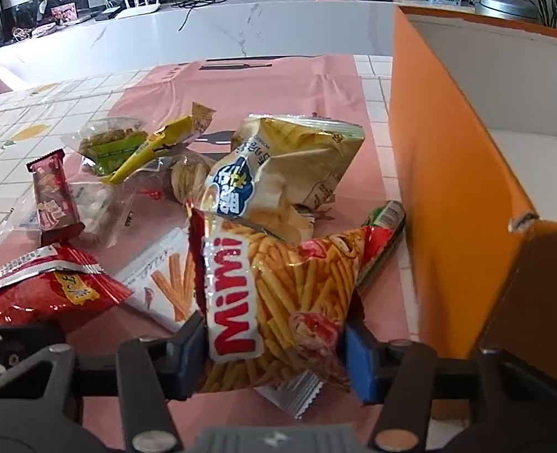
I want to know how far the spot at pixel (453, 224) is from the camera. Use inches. 6.3
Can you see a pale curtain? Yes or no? No.
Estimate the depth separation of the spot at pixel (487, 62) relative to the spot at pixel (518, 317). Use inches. 8.5
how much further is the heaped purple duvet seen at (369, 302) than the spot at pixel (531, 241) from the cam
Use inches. Heaped purple duvet not found.
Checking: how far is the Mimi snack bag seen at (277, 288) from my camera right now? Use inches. 4.9
